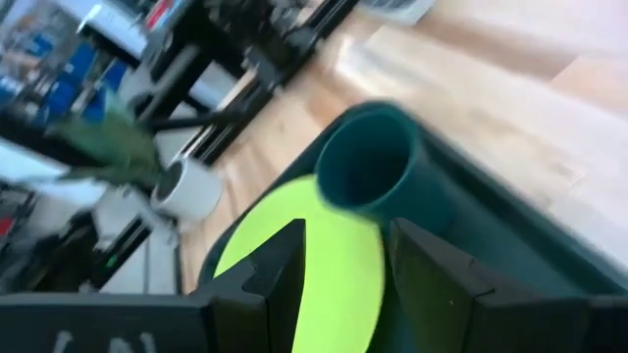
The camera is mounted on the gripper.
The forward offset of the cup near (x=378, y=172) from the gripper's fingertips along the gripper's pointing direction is 17.2 centimeters.
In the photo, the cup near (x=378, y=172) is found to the right of the gripper.
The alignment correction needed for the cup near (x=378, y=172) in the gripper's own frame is 4.3 centimeters right and 3.8 centimeters down.
